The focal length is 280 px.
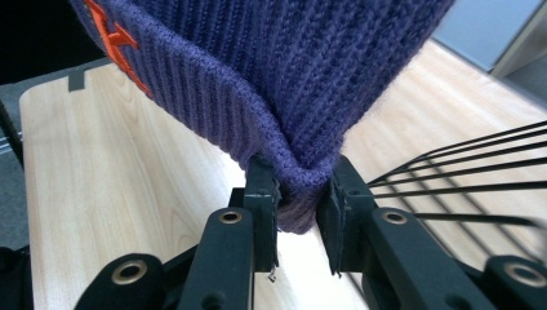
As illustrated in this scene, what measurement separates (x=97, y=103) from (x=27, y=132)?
85 millimetres

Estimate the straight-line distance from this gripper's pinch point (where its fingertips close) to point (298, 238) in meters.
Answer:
0.171

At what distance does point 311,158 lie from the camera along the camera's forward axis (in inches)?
2.98

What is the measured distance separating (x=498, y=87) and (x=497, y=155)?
0.447 ft

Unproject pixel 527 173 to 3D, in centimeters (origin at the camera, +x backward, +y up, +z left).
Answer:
(-30.9, -2.1, -28.2)

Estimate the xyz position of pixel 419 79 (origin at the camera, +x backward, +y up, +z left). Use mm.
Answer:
(-404, 109, -213)

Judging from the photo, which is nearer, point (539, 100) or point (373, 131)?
point (373, 131)

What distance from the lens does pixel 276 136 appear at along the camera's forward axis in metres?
0.076

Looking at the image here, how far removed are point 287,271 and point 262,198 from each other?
8.08 inches

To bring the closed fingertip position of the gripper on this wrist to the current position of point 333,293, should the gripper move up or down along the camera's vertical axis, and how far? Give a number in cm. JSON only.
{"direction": "down", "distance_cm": 11.2}

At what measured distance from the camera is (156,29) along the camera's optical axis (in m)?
0.080

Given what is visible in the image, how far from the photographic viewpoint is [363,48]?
62 mm

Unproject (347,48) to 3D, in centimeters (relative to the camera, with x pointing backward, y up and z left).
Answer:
(-6.3, 2.4, -1.7)

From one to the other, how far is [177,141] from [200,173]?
5.8 centimetres

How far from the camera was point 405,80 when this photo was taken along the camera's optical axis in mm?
403

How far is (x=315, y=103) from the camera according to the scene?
7.0 cm

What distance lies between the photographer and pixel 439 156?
320mm

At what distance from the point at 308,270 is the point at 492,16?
140.8cm

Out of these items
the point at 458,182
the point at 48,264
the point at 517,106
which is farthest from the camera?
the point at 517,106

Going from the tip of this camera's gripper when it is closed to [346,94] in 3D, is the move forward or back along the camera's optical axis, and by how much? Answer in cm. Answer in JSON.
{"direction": "back", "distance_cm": 4.5}

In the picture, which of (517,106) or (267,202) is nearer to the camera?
(267,202)

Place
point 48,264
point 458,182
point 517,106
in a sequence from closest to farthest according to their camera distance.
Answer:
point 48,264 → point 458,182 → point 517,106

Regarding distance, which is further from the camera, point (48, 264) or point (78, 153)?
point (78, 153)

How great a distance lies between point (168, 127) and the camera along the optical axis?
0.350 meters

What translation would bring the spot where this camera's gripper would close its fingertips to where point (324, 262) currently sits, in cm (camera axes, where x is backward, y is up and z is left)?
(-14.1, -9.1, -3.8)

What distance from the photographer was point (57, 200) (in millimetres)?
291

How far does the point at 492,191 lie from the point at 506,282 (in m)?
0.313
